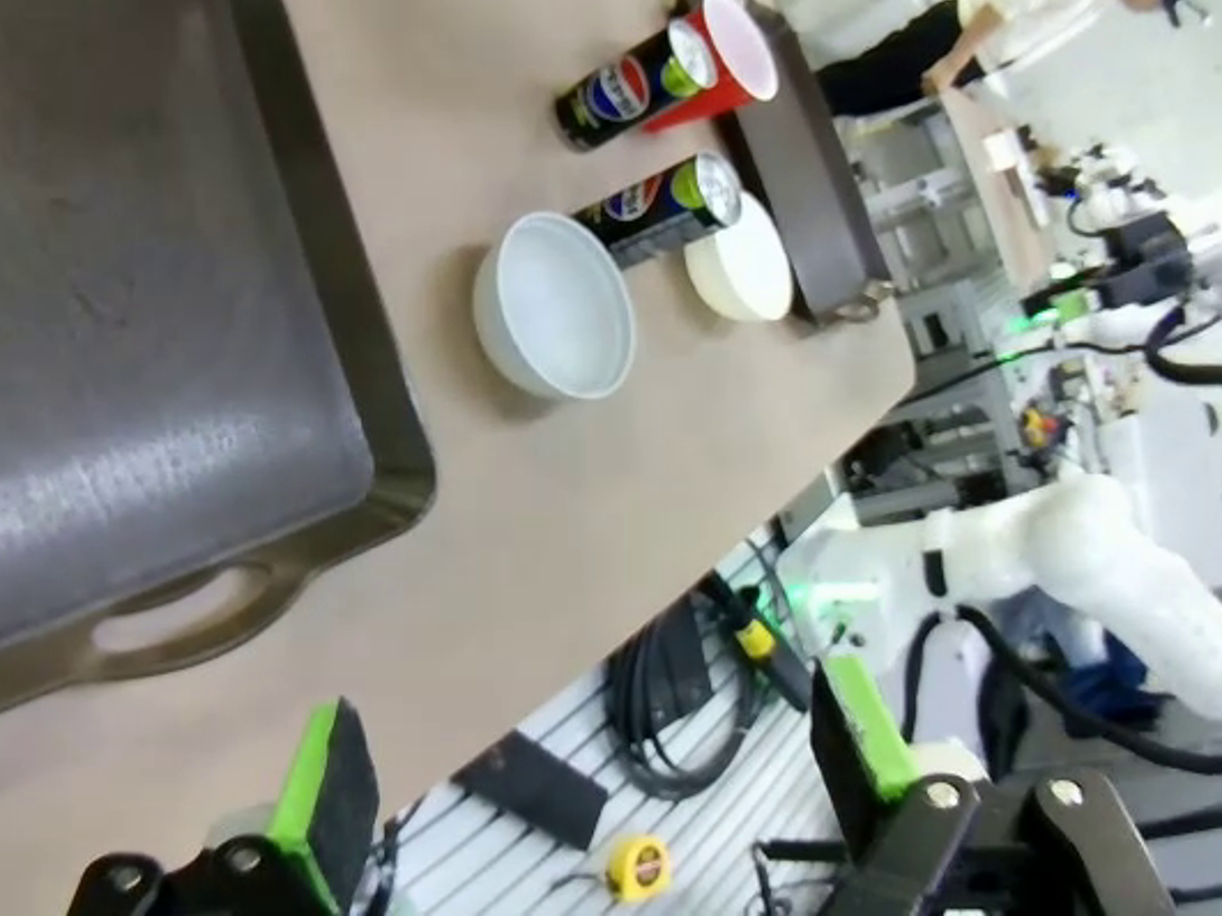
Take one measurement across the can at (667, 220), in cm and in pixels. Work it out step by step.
Actual span ≈ 4.8 cm
Edges: (649, 180), (680, 246)
Span in pixels = sqrt((680 - 649)^2 + (246 - 180)^2) = 73 px
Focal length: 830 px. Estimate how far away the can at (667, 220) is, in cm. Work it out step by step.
Distance from the camera = focal length * actual span / span in pixels = 830 * 4.8 / 73 = 54.6 cm
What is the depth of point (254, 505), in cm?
36.4
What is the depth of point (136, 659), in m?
0.300
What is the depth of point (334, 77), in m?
0.464
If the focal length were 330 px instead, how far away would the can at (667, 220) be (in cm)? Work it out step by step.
Distance from the camera = focal length * actual span / span in pixels = 330 * 4.8 / 73 = 21.7 cm
